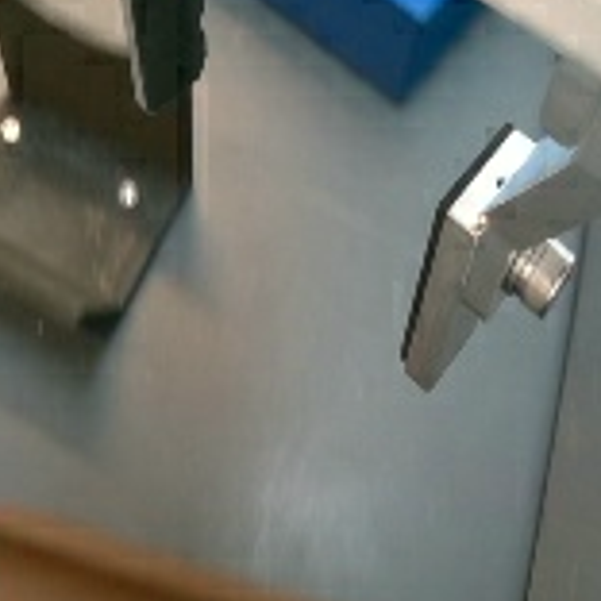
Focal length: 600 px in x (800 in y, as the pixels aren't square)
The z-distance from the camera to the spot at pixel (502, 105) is 395 mm.
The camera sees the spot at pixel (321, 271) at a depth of 320 mm.
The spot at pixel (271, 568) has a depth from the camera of 249 mm.
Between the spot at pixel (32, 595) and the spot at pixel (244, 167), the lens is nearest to the spot at pixel (32, 595).
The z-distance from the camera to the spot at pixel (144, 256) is 301 mm.
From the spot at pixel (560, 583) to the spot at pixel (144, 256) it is 217 mm.
